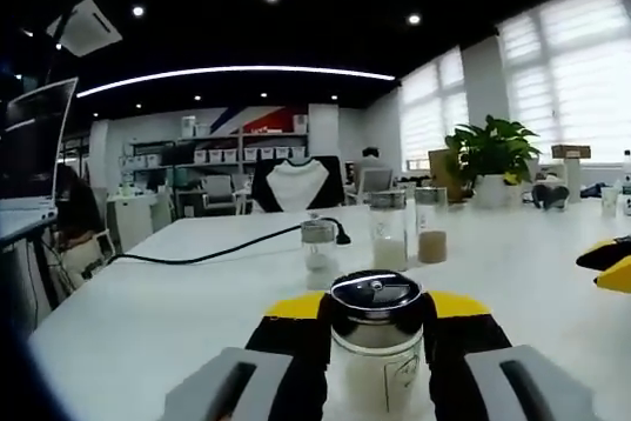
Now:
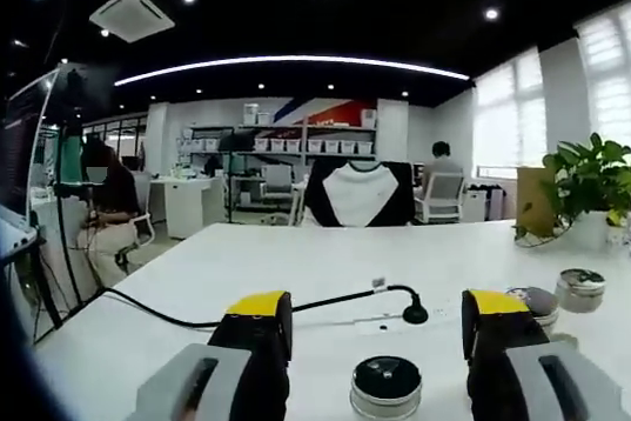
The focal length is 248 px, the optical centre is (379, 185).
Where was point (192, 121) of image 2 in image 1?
[132, 137]
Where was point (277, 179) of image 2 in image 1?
[218, 189]
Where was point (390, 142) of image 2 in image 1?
[322, 145]
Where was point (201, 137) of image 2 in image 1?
[142, 153]
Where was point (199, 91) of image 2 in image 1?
[139, 105]
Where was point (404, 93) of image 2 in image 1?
[334, 96]
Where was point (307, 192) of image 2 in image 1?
[251, 190]
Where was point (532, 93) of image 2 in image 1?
[455, 88]
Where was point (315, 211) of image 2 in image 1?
[261, 202]
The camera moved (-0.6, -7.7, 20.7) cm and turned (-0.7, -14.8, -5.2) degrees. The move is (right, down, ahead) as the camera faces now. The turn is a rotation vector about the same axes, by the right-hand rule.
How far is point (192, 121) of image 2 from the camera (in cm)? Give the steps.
Match in image 1: (132, 137)
Lens distortion: too large to triangulate
Estimated depth ≈ 414.3 cm
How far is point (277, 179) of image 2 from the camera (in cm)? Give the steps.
Match in image 1: (218, 189)
Lens distortion: too large to triangulate
Estimated depth ≈ 405.0 cm
